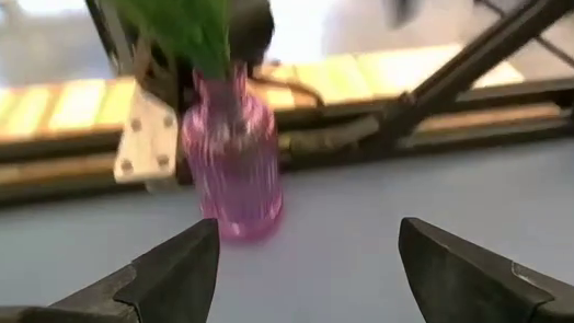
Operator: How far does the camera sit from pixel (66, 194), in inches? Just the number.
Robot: 11.4
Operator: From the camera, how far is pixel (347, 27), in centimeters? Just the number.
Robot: 236.2
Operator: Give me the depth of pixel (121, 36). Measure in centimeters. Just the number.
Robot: 150.6
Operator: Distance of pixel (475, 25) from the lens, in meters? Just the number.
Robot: 2.342
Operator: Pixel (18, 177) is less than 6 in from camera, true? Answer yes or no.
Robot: No
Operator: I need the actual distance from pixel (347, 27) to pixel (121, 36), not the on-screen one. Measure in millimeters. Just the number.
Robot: 1439
